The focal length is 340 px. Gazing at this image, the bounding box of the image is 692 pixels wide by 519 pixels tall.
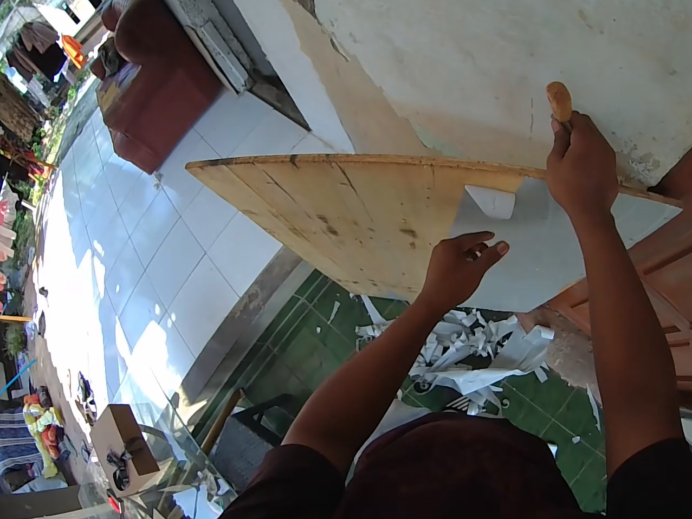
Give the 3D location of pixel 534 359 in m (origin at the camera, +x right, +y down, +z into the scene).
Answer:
(0.801, 0.437, 1.231)

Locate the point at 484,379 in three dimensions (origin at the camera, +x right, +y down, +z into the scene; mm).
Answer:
(562, 506, 1244)

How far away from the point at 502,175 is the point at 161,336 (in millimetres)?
1835

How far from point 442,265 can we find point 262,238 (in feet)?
4.041

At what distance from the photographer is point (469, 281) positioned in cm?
44.0

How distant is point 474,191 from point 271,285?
1.177 m

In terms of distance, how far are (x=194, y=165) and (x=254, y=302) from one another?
0.996 m

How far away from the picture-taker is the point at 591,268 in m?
0.306

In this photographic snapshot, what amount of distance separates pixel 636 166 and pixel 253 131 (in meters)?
1.835

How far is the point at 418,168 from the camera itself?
1.360 ft

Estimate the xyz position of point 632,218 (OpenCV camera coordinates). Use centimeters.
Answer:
(44.2, -7.3, 37.8)

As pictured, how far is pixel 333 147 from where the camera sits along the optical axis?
5.151ft

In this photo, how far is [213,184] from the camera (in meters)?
0.590

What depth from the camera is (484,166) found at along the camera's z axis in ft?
1.236

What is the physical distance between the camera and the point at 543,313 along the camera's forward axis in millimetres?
1272

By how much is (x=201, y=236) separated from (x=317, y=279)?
0.685 metres

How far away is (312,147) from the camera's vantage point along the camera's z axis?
1.642 metres

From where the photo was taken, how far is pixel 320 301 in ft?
5.413
